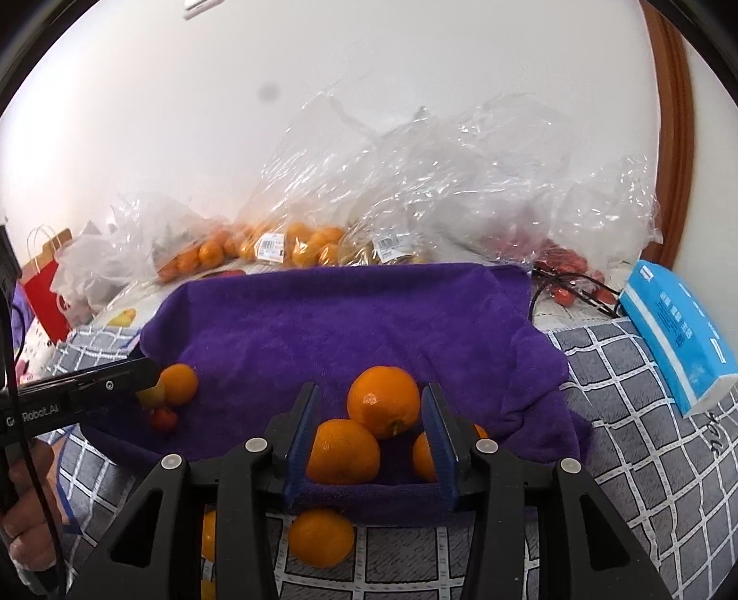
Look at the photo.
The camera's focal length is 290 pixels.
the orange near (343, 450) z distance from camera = 5 in
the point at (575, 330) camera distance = 9 in
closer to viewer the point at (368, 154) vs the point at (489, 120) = the point at (489, 120)
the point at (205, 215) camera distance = 18 in
